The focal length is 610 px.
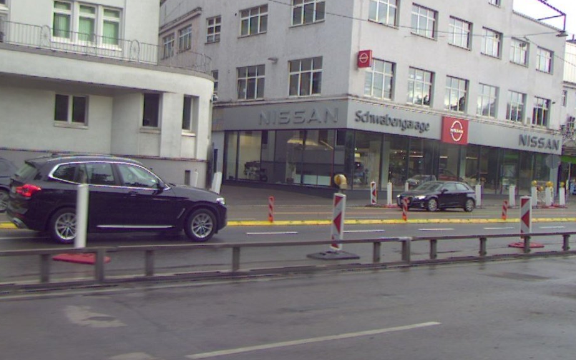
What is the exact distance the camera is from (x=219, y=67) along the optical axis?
145ft

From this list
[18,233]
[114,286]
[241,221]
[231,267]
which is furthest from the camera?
[241,221]

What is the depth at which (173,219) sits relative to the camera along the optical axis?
1269 cm

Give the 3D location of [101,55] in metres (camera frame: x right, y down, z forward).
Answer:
(-8.04, -5.19, 25.74)

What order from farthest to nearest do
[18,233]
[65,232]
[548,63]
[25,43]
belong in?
[548,63], [25,43], [65,232], [18,233]

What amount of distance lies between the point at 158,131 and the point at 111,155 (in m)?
2.43

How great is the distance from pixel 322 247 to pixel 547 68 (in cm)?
4704

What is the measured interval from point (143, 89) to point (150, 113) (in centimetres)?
112

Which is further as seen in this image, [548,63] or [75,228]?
[548,63]

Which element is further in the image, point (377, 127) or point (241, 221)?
point (377, 127)

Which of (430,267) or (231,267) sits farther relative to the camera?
(430,267)

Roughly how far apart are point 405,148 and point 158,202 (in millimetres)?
29528

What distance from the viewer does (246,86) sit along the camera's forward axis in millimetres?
45333

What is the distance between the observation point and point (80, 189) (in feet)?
32.8

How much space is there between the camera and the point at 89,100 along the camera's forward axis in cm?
2702

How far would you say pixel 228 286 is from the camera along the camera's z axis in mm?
9308

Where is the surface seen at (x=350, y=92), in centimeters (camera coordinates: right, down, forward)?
(347, -484, 3615)

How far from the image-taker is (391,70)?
3904 centimetres

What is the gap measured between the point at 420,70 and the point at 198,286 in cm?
4087

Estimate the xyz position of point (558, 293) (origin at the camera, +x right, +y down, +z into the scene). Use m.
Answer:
(3.68, 1.51, 9.02)

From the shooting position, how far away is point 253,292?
26.8 feet

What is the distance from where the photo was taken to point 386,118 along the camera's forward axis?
126ft

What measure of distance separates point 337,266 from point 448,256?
9.69ft
